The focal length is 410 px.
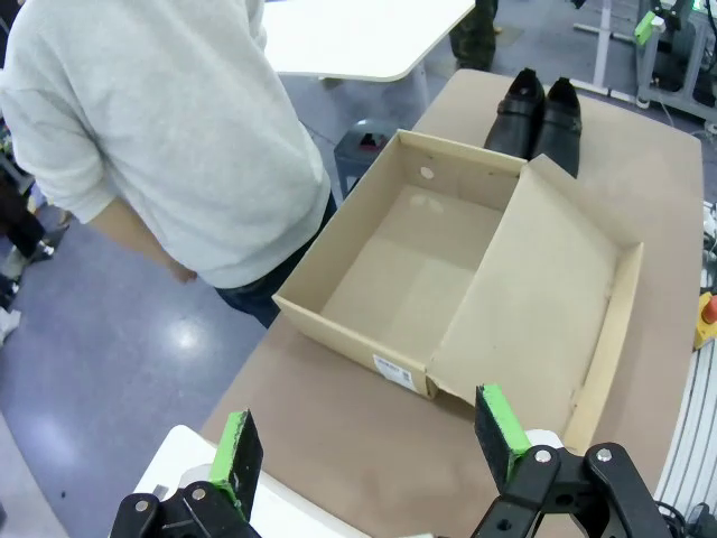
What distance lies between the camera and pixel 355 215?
1.949 ft

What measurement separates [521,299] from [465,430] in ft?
0.577

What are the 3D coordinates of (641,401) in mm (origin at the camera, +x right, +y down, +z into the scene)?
(372, 166, 427)

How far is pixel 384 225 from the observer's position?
0.665m

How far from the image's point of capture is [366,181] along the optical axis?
1.903ft

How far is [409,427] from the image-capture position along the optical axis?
0.490 metres

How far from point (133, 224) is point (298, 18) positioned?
3.567 ft

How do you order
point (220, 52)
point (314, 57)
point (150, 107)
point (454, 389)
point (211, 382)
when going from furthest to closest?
point (211, 382) > point (314, 57) > point (220, 52) > point (150, 107) > point (454, 389)

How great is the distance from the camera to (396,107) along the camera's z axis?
7.451 ft

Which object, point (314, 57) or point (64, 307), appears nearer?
point (314, 57)

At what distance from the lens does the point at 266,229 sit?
65.3 cm

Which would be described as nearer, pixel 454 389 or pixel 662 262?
pixel 454 389

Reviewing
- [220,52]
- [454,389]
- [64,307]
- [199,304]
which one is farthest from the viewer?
[64,307]

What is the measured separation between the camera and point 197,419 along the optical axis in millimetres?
1572

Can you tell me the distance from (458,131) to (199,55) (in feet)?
1.669

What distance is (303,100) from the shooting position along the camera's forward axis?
254.4cm

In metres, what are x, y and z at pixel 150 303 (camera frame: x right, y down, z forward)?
(-1.100, 0.147, 1.961)

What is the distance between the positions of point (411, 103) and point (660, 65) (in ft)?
5.314

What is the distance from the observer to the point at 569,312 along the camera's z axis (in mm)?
471

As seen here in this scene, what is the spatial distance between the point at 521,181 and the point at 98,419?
6.838 feet

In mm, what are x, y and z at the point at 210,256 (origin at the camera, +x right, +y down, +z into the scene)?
(-245, -32, 641)

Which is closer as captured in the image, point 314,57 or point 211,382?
point 314,57

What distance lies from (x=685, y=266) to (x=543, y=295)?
299 mm
